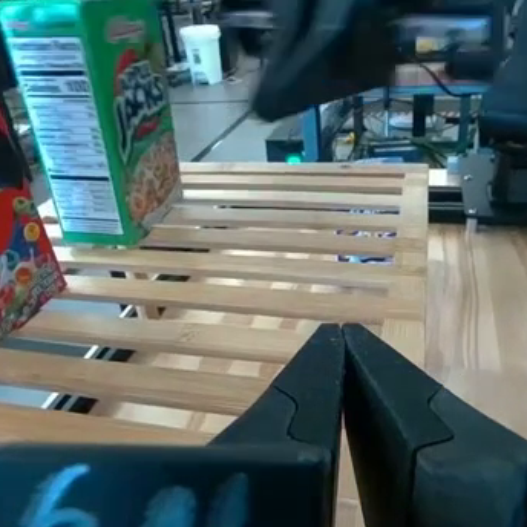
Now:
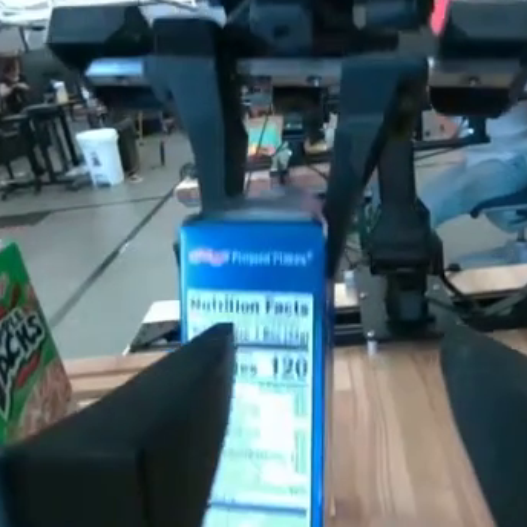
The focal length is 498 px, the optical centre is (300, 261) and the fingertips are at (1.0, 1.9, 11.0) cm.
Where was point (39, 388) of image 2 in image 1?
[154, 151]
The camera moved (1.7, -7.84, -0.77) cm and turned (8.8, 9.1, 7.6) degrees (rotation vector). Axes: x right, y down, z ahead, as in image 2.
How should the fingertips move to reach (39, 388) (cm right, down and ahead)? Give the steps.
In image 1: (154, 151)
Lens distortion: small
With the camera's turn undone = (154, 151) rotated by (-8.8, -9.1, -7.6) degrees = (58, 251)
Parallax in y = 251 - 388 = -137 px
Pixels from centre = 251 - 261 = -10 px
Depth = (focal length * move down - pixels from centre * move ahead) / parallax = (498 * (-7.84) - (-10) * (-0.77)) / (-137) = (-3904.32 - 7.7) / (-137) = -3912.02 / (-137) = 28.6 cm
Right of the camera ≈ -15.2 cm
Down from the camera ≈ 7.3 cm
Offset = (right, down, depth) - fingertips = (-15.2, 7.3, 28.6) - (1.0, 1.9, 11.0) = (-16.2, 5.4, 17.6) cm
If I closed now, would that point be between the fingertips? no
